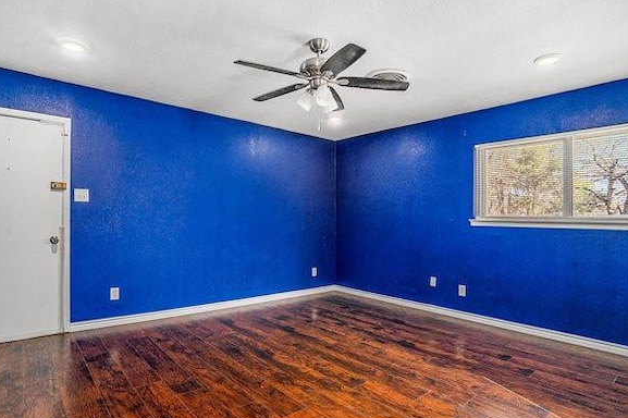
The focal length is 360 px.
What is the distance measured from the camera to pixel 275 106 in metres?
4.15

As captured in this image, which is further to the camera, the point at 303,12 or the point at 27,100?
the point at 27,100

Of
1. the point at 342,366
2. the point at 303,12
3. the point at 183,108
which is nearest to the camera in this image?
the point at 303,12

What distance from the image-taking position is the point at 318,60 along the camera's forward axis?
8.97 ft

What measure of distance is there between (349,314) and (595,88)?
11.1ft

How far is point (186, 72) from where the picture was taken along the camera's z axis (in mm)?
3178

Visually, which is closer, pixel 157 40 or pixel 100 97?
pixel 157 40

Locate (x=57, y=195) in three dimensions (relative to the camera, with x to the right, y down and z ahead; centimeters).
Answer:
(-246, -13, 336)

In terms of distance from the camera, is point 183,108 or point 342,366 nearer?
point 342,366

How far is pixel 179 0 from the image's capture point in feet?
6.95

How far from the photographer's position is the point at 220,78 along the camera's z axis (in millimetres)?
3324

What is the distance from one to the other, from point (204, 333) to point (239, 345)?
0.52m

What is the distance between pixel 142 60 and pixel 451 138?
138 inches

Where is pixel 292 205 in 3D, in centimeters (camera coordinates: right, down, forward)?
(-33, -5, 532)

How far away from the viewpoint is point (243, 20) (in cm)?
233

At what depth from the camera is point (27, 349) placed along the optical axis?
2935 millimetres

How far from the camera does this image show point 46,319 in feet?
10.8

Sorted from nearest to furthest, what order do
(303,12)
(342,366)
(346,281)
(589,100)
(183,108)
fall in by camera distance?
1. (303,12)
2. (342,366)
3. (589,100)
4. (183,108)
5. (346,281)

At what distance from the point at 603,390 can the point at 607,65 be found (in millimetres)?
2489

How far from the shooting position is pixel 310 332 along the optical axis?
3.62 metres

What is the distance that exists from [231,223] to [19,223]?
2.17 m

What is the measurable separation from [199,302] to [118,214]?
4.56 feet

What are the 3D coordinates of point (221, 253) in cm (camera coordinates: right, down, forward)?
(-118, 56, 452)
